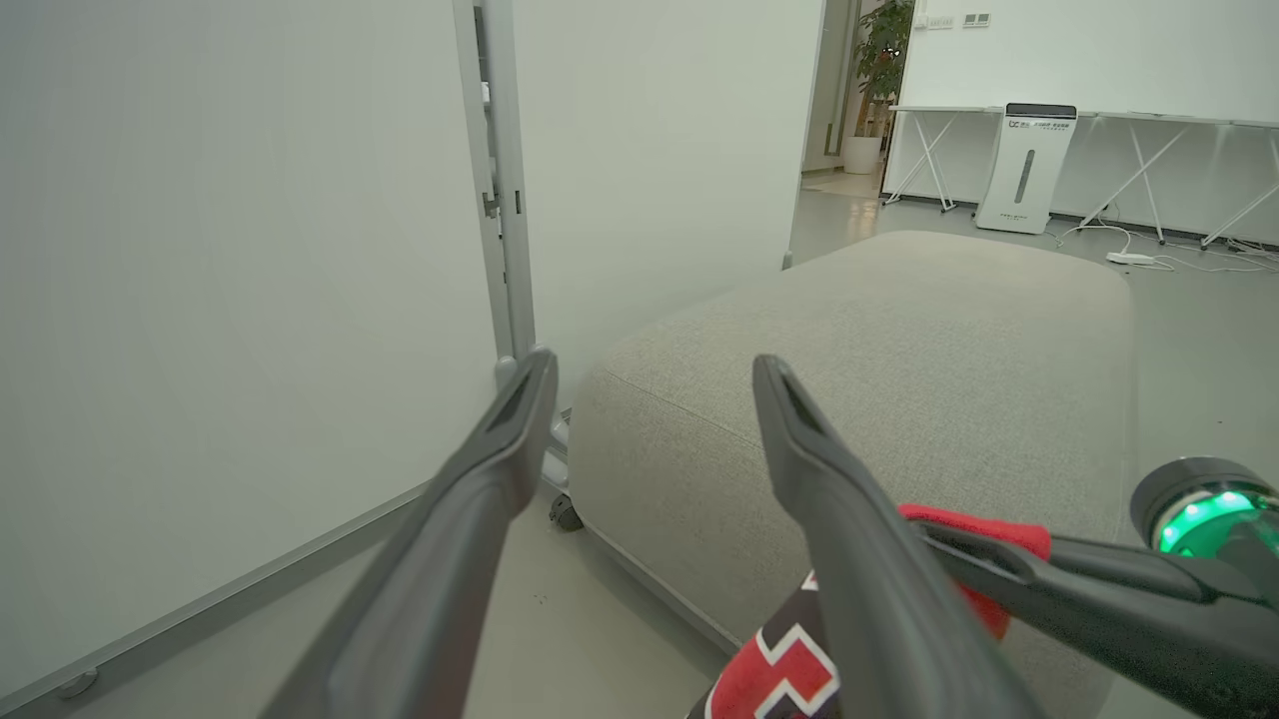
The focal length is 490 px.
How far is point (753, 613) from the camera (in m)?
0.445
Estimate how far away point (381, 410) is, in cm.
65.5
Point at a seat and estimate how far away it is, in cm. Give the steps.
Position in the image: (899, 331)
Endpoints: (574, 500), (1133, 357)
Size in pixels = √((1133 − 574)² + (500 − 357)²) = 577 px
True size ≈ 71.7 cm
Distance = focal length × true size ÷ size in pixels = 490 × 71.7 ÷ 577 = 60.9 cm
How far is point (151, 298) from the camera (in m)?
0.445
